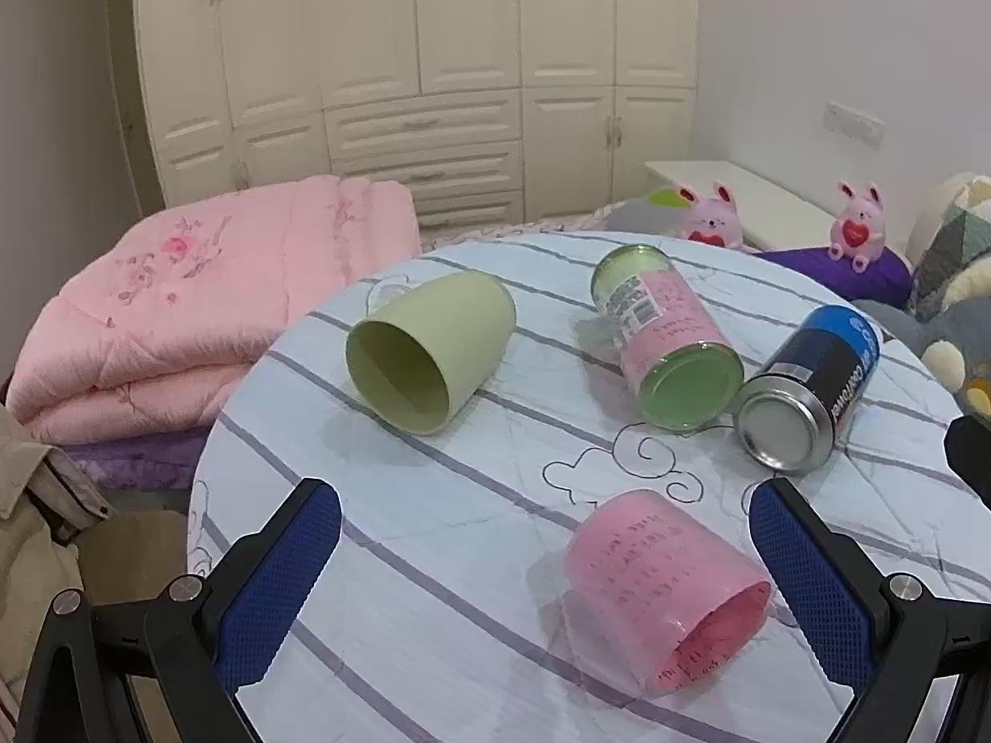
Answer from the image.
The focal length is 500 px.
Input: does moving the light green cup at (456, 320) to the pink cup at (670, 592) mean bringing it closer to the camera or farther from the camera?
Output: closer
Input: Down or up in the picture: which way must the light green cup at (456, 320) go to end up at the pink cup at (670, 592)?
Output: down
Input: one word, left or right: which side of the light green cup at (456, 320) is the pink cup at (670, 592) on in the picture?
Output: right
